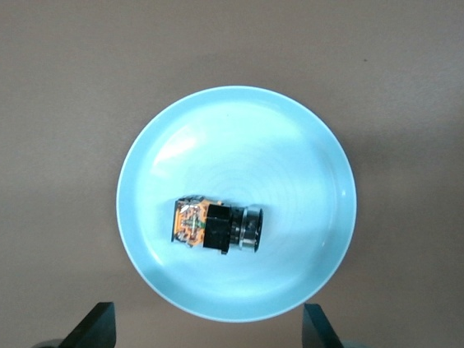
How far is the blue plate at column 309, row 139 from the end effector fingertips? The blue plate at column 309, row 139 is 15.5 cm away.
